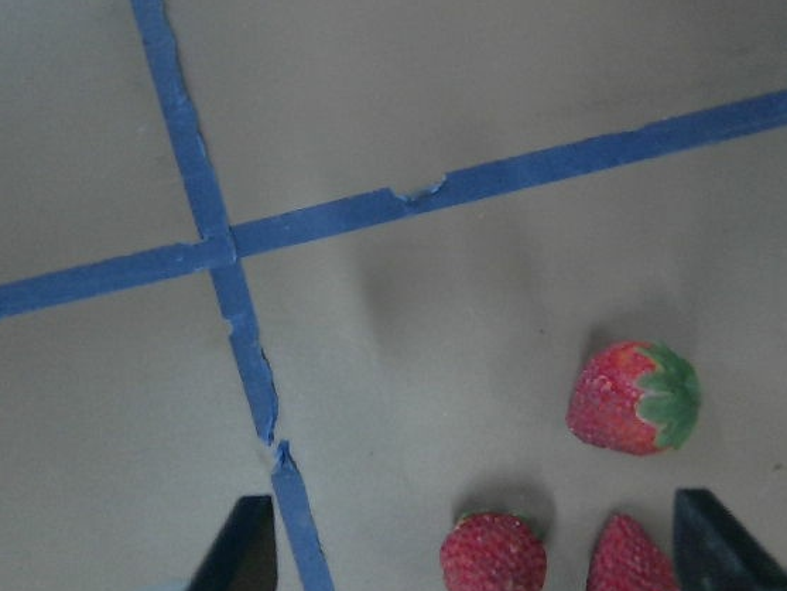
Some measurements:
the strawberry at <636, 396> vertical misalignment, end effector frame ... 2.4 cm up.
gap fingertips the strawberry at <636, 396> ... 5.2 cm.
